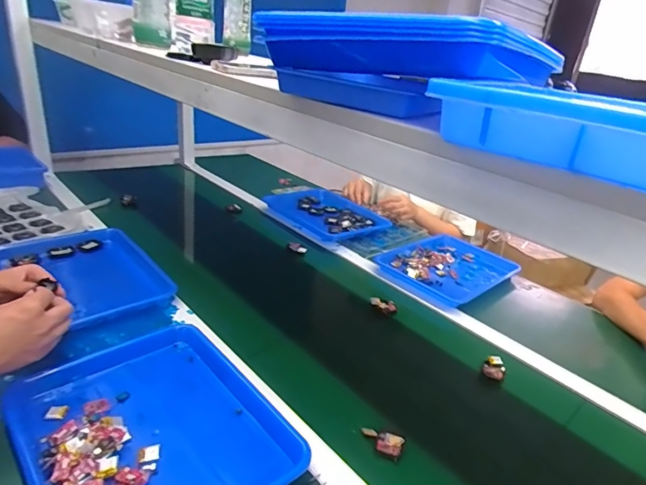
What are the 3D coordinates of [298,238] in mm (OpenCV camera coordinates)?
(-62, -11, 1161)

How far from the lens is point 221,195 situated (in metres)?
1.70

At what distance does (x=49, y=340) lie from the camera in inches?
22.25

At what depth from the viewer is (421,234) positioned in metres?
1.23

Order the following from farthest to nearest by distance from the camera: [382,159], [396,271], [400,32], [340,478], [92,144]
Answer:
[92,144]
[396,271]
[340,478]
[382,159]
[400,32]

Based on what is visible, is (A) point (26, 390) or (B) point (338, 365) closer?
(A) point (26, 390)

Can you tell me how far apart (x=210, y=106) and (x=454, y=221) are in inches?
35.63

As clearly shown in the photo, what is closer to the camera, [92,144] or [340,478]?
[340,478]

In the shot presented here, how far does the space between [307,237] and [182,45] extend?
0.53m

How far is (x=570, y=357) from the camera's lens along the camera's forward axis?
865 mm

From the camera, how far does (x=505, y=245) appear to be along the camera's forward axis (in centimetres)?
239.6

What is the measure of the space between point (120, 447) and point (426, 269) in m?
0.69

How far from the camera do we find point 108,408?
0.57 meters

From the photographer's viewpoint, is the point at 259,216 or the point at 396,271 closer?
the point at 396,271

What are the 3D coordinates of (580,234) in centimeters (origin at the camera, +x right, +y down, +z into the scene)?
(17.7, -0.5, 28.4)

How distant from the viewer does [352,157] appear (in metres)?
0.42

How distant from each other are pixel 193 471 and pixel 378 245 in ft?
2.35

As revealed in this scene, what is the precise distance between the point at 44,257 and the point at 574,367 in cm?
108.4

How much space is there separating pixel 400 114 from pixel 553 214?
0.17 meters

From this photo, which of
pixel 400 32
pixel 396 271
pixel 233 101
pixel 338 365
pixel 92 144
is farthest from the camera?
pixel 92 144

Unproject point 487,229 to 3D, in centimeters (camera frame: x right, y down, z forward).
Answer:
(102.7, -7.9, 261.8)

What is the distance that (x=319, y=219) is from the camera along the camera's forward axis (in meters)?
1.21

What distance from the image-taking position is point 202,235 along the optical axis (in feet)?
5.34
